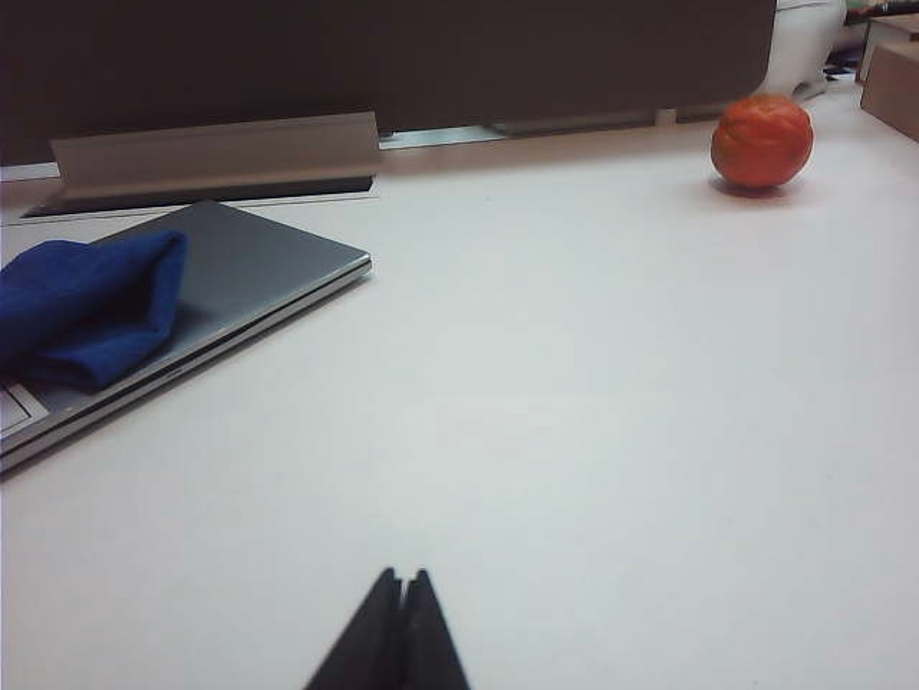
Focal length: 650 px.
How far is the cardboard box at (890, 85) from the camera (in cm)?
65.8
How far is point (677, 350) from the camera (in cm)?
37.2
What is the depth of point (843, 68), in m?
0.856
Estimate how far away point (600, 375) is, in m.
0.359
